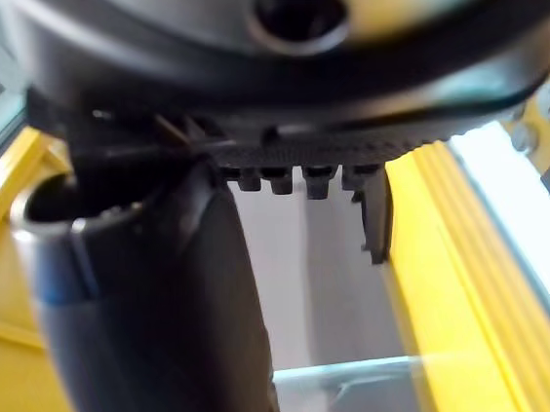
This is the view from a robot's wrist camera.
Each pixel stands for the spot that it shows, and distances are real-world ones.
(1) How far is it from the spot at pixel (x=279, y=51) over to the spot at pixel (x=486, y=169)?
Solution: around 18.5 cm
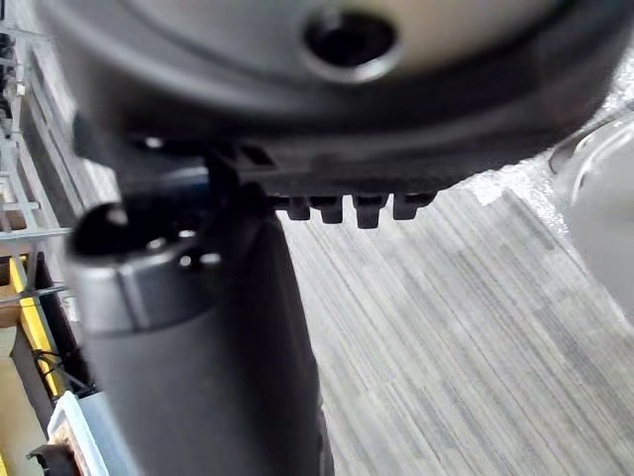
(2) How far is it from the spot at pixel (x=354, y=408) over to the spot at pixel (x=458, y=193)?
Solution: around 72.6 cm
